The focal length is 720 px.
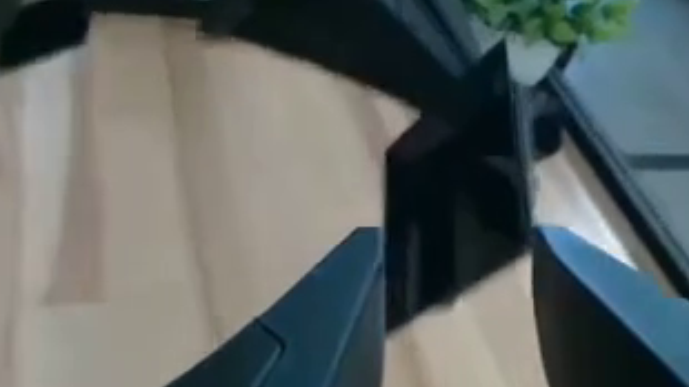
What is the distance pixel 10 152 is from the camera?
1.556 feet

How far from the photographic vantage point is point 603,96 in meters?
2.473

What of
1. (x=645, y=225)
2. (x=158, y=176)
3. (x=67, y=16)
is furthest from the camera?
(x=645, y=225)

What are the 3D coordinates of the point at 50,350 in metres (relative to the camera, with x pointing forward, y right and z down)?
(0.391, -0.150, 0.080)

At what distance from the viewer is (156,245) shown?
0.454m

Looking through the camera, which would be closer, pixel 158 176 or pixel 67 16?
pixel 67 16

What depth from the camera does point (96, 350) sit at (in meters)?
0.397

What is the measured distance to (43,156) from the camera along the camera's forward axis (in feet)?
1.574

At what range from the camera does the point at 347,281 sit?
86 millimetres

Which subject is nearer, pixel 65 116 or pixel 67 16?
pixel 67 16

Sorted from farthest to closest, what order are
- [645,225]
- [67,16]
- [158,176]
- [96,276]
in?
[645,225]
[158,176]
[96,276]
[67,16]

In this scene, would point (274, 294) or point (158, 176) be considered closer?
point (274, 294)

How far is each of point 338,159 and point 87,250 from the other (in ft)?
0.636

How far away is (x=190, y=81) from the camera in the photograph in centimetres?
57.1

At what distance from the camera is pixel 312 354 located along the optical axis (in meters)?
0.069

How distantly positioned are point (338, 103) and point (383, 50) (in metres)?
0.409

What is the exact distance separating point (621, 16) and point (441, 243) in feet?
1.687

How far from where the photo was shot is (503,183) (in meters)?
0.175

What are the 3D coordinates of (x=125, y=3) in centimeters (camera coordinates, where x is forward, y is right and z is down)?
(60.6, -18.0, -15.8)

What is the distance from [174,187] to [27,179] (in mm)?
87

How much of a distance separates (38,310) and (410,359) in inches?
8.24

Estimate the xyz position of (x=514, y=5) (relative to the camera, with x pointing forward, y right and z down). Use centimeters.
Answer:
(58.8, 14.3, -15.8)

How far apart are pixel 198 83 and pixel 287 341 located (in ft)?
1.706
